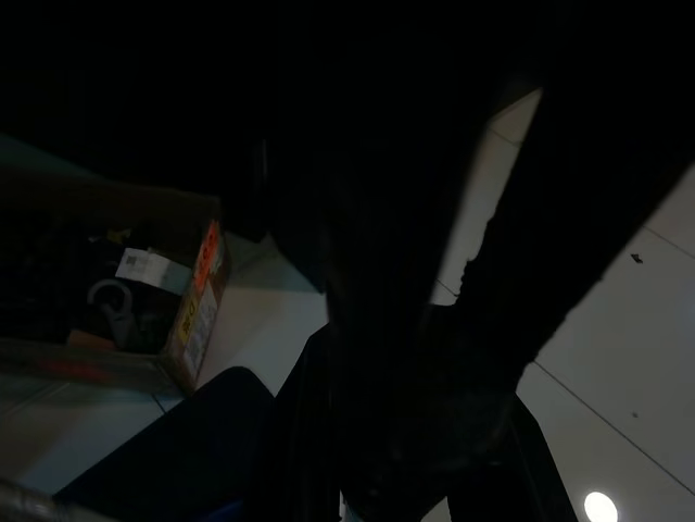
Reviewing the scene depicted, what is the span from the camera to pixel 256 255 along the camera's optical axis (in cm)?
89.7

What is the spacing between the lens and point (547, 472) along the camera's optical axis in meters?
0.068

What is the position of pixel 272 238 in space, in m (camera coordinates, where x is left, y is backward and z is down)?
(0.160, -0.928, -0.033)

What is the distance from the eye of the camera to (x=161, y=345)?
678 mm

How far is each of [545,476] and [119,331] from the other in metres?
0.705

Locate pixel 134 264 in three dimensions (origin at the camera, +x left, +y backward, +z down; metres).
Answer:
(0.334, -0.684, 0.017)

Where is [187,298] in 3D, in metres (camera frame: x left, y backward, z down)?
(0.226, -0.616, 0.062)

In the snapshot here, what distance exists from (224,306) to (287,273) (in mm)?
138

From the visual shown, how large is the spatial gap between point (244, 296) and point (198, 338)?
0.506ft

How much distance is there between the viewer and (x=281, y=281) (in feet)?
2.799

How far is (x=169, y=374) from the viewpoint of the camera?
1.982ft

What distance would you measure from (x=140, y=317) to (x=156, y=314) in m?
0.024

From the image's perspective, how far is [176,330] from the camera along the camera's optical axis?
58.6 cm

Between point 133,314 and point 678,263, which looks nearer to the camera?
point 133,314

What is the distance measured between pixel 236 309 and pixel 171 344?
0.741 feet

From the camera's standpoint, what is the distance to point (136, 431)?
25.07 inches

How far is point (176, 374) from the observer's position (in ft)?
2.011

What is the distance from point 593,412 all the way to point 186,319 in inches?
27.81

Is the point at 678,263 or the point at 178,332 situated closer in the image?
the point at 178,332

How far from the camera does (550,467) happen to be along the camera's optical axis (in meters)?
0.069
